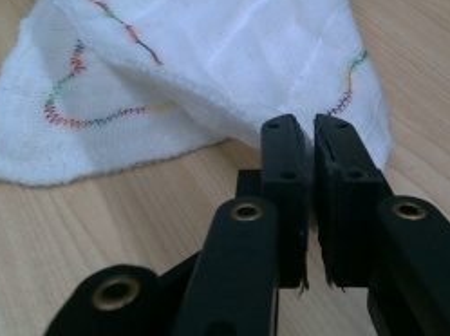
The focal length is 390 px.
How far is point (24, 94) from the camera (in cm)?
17.7
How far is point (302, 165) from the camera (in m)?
0.09
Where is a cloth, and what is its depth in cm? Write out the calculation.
Pixel: (188, 38)
Edges: (18, 42), (375, 73)
Span in the image = sqrt((375 - 18)^2 + (73 - 42)^2) = 358 px
Actual span: about 17.5 cm
Distance from the camera = focal length * actual span / span in the image = 390 * 17.5 / 358 = 19.1 cm
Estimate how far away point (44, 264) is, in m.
0.14
